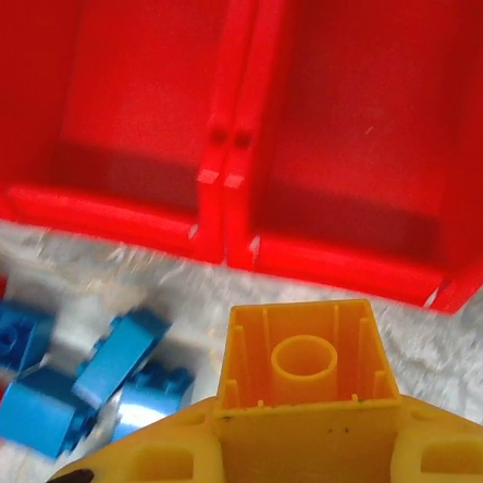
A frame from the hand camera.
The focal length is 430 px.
Along the image's vertical axis, the blue lego at (10, 337) is displaced from the blue brick at (41, 416) in this direction: up.
With the camera unmoved, the horizontal direction the blue brick at (41, 416) must move in to be centred is right.
